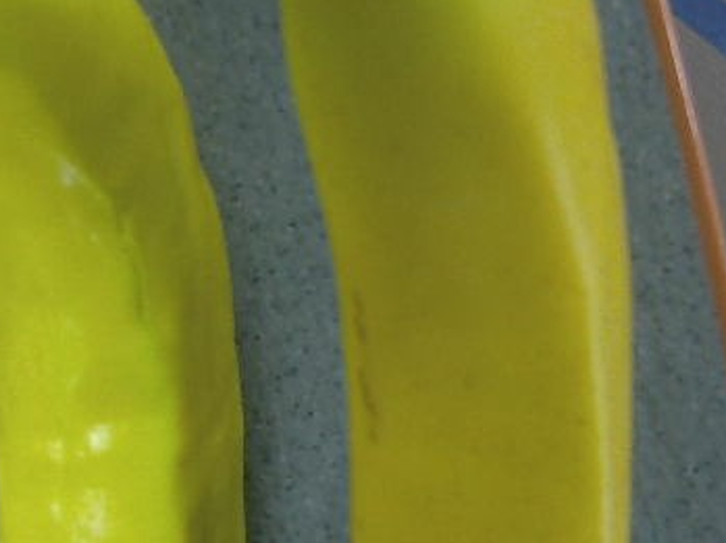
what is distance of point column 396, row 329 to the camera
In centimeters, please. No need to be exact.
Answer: 12 centimeters
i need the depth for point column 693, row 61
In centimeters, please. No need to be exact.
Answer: 21 centimeters
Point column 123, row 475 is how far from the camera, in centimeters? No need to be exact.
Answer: 14 centimeters
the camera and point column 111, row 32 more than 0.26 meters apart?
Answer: no
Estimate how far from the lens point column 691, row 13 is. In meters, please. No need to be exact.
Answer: 0.21 meters
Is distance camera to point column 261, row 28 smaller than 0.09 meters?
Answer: no
